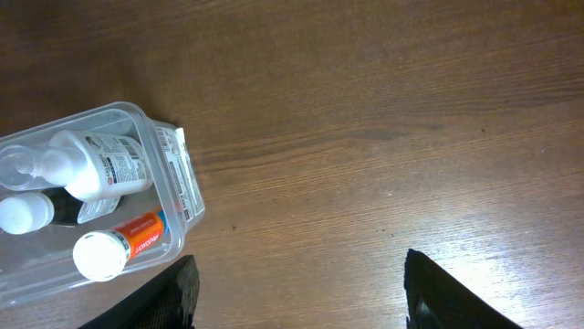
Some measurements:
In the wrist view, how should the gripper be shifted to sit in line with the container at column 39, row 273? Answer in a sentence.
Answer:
Jog 300 mm to the left and 194 mm down.
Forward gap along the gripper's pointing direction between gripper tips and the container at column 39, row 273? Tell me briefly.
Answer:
About 190 mm along the axis.
